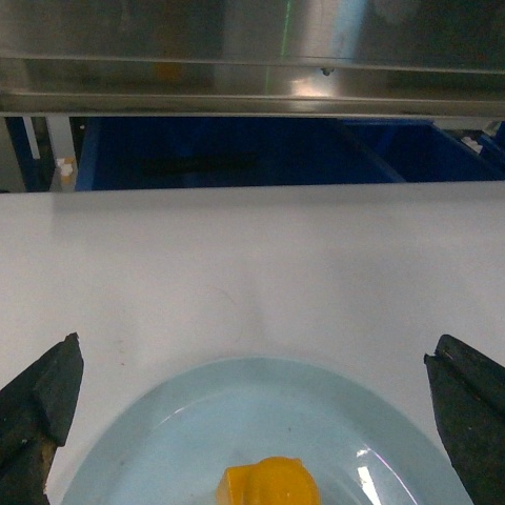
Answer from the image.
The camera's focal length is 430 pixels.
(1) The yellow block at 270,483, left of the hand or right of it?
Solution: Right
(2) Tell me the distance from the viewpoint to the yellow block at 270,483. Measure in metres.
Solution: 0.141 m
